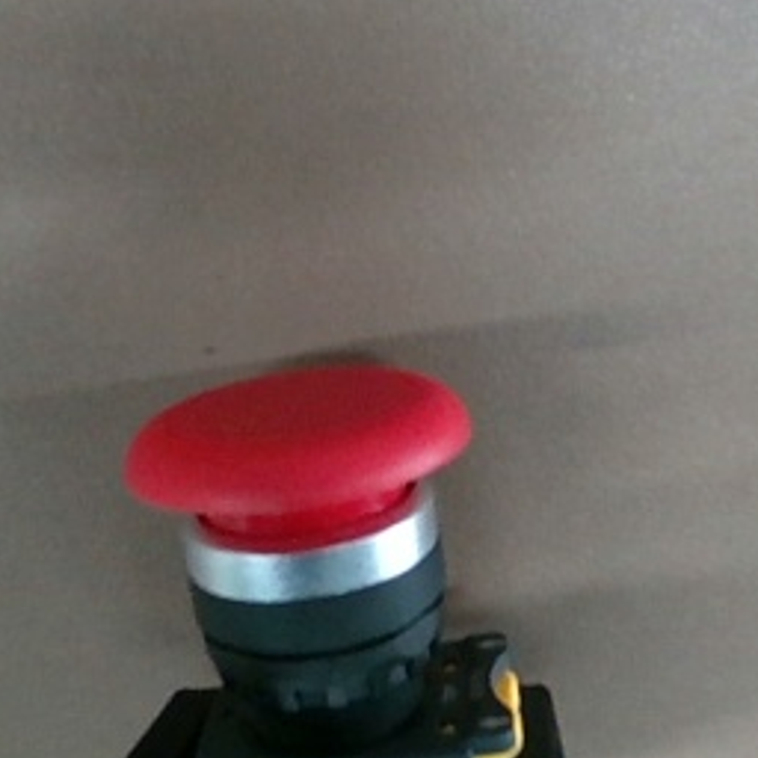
Prompt: So how long's the red-capped button located at column 300, row 457, in cm? No need to be exact.
Response: 4

Prompt: How far from the camera would you say the red-capped button located at column 300, row 457 is, in cm? No need to be exact.
Response: 12

